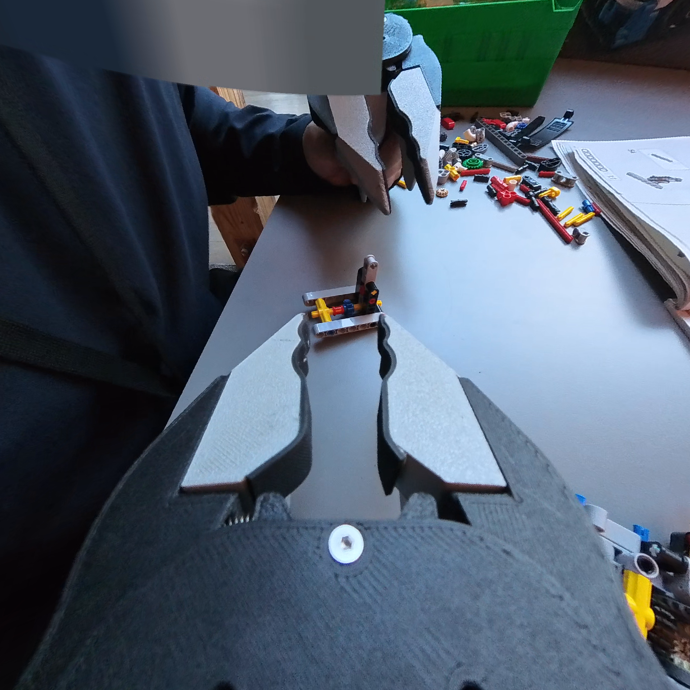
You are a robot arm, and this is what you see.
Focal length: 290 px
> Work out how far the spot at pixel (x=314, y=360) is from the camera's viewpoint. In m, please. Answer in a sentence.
Measured from the camera, the spot at pixel (x=314, y=360) is 0.205 metres away.
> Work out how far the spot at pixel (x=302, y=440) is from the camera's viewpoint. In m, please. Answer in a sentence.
Measured from the camera, the spot at pixel (x=302, y=440) is 0.073 metres away.
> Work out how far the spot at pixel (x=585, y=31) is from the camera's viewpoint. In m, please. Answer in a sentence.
Measured from the camera, the spot at pixel (x=585, y=31) is 0.481 metres away.
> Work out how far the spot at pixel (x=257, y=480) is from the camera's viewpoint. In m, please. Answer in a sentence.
Measured from the camera, the spot at pixel (x=257, y=480) is 0.064 metres away.
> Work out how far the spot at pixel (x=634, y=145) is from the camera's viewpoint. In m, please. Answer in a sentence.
Measured from the camera, the spot at pixel (x=634, y=145) is 0.329 metres away.
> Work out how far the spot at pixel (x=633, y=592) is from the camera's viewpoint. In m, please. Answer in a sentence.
Measured from the camera, the spot at pixel (x=633, y=592) is 0.108 metres away.
